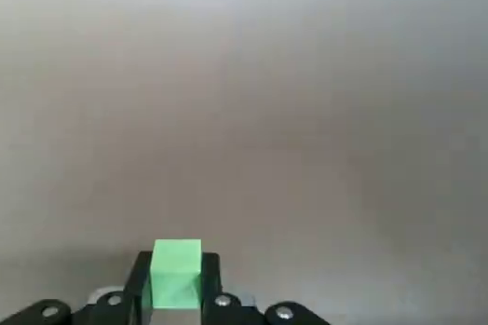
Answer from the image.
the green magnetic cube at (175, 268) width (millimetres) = 18
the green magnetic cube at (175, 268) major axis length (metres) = 0.026
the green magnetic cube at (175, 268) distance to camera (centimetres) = 13.3
